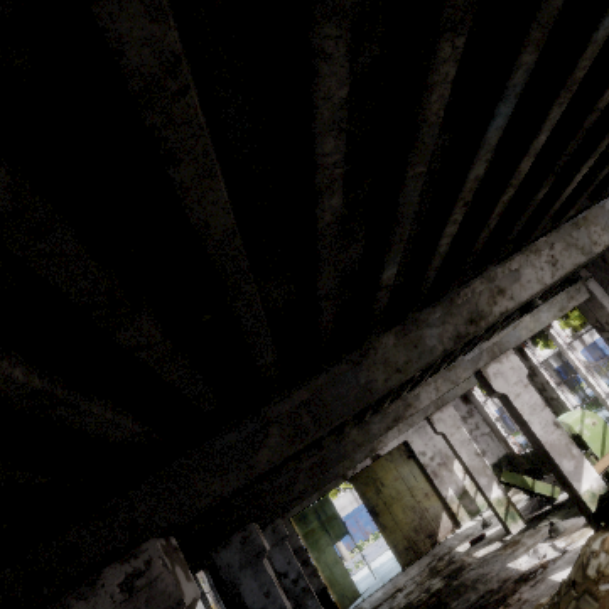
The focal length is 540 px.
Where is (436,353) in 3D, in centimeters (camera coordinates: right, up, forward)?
(122, -44, 482)

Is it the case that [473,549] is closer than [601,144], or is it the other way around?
[601,144]

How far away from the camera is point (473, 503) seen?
2115cm

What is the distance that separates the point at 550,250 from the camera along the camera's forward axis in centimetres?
503

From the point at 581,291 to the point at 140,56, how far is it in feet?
38.8

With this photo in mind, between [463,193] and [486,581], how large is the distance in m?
12.4

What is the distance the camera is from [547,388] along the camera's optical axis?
15.8 m

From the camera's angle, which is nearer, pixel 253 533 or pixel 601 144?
pixel 601 144

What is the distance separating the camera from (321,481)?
15873mm

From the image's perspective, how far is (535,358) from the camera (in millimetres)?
15702

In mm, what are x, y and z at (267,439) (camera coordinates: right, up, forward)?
(-270, -1107, 4578)

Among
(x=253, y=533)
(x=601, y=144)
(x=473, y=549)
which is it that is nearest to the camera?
(x=601, y=144)

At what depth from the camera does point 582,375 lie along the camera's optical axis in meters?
13.6

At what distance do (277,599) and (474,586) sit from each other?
6.04 m

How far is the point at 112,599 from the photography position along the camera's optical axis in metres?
4.18

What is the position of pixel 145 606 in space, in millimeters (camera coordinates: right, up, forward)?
(-1103, -2168, 4152)

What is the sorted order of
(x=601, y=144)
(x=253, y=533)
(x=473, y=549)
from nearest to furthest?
(x=601, y=144), (x=253, y=533), (x=473, y=549)

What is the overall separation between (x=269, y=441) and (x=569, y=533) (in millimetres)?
10403

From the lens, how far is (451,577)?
15129mm

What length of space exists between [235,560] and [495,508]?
886 centimetres

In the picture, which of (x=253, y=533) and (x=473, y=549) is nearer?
(x=253, y=533)

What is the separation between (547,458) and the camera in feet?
33.6

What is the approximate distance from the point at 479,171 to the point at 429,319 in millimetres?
1920
